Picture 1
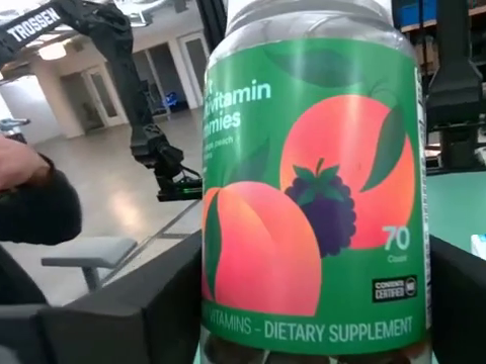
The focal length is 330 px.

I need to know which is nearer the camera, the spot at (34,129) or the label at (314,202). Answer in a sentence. Between the label at (314,202) and the spot at (34,129), the nearer to the camera turns out to be the label at (314,202).
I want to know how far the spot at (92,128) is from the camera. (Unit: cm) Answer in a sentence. The distance between the lens and the spot at (92,128) is 532 cm.
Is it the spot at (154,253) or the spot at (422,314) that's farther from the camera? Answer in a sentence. Checking the spot at (154,253) against the spot at (422,314), the farther from the camera turns out to be the spot at (154,253).
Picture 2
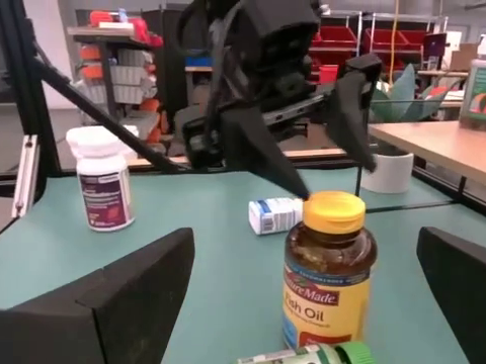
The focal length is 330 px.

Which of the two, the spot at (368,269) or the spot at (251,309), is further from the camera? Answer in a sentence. Checking the spot at (368,269) against the spot at (251,309), the farther from the camera turns out to be the spot at (251,309).
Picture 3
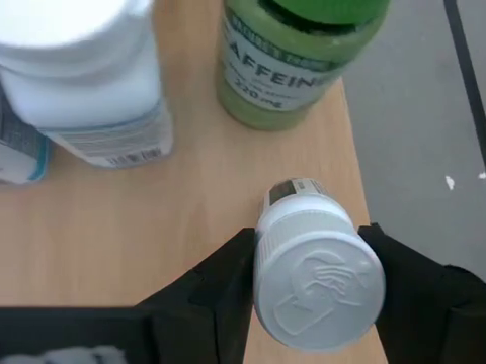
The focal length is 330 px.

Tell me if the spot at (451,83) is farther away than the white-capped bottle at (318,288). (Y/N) Y
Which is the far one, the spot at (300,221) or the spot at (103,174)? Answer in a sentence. Between the spot at (300,221) and the spot at (103,174), the more distant from the lens is the spot at (103,174).
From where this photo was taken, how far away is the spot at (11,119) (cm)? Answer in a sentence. In this image, the depth of the spot at (11,119) is roughly 11 cm.
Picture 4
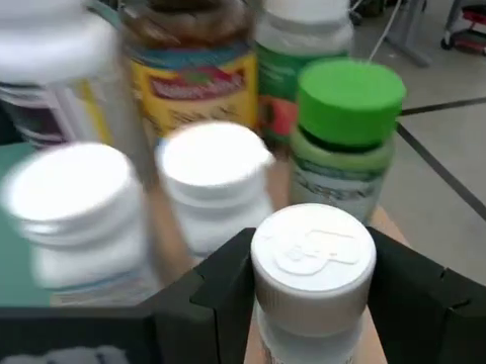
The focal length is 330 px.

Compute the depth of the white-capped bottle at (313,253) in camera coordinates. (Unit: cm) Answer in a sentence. The range from the camera to the white-capped bottle at (313,253) is 8 cm.
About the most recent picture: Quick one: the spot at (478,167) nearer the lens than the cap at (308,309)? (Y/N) N
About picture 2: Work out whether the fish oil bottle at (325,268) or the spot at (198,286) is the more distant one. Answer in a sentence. Ranking the fish oil bottle at (325,268) and the spot at (198,286) by depth, the farther comes out as the spot at (198,286).
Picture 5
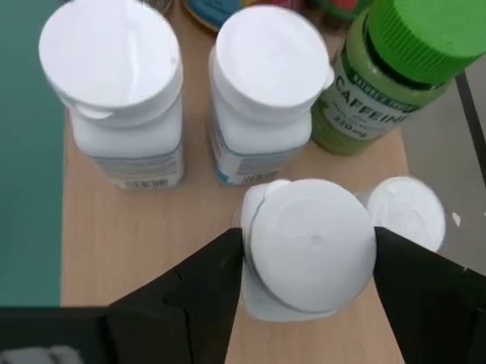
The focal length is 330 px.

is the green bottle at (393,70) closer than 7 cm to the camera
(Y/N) N
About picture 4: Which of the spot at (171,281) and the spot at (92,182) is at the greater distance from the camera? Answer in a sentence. Of the spot at (171,281) and the spot at (92,182), the more remote from the camera is the spot at (171,281).
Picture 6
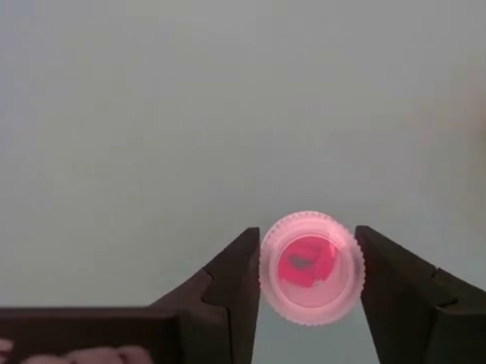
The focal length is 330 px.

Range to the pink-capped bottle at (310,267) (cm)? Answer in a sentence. Relative to the camera, the pink-capped bottle at (310,267) sits at a depth of 9 cm.
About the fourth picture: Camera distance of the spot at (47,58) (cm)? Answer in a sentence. Looking through the camera, the spot at (47,58) is about 16 cm away.
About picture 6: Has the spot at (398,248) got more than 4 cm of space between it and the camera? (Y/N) Y
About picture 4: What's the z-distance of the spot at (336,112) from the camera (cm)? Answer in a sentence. The spot at (336,112) sits 13 cm from the camera.
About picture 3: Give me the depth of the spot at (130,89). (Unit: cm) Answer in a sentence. The estimated depth of the spot at (130,89) from the camera is 8 cm.
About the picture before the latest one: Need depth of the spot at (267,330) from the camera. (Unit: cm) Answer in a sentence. The spot at (267,330) appears at a camera distance of 16 cm.
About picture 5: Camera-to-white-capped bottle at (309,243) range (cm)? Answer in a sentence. The distance from the camera to the white-capped bottle at (309,243) is 9 cm.
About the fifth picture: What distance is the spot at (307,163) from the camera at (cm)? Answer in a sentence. The camera sees the spot at (307,163) at a depth of 19 cm.
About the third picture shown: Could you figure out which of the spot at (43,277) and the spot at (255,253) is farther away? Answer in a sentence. Looking at the spot at (43,277) and the spot at (255,253), the one further back is the spot at (43,277).
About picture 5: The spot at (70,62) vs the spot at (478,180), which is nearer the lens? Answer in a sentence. For the spot at (70,62) versus the spot at (478,180), closer to the camera is the spot at (70,62).
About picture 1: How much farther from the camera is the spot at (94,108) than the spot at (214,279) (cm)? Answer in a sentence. With the spot at (214,279) set to zero depth, the spot at (94,108) sits at 511 cm.
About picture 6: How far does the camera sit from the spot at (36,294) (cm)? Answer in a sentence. The spot at (36,294) sits 16 cm from the camera.
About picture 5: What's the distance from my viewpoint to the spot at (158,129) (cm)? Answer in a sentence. The camera is separated from the spot at (158,129) by 12 cm.
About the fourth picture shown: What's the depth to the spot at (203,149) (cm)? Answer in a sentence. The spot at (203,149) appears at a camera distance of 12 cm.
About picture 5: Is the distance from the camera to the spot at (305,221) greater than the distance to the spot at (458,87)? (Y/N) N
